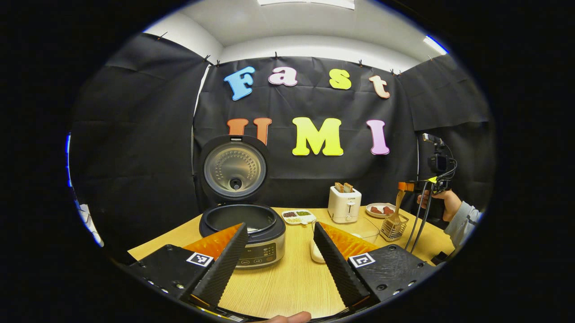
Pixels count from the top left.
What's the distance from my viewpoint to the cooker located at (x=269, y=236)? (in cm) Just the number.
25.5
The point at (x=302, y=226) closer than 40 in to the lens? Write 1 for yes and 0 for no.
1
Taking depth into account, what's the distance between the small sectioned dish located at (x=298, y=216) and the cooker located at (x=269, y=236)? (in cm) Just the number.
39.1
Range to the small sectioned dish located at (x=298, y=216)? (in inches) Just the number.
24.3
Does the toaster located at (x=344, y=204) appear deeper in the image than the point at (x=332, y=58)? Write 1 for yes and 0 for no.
0
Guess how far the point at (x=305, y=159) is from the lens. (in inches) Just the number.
34.0
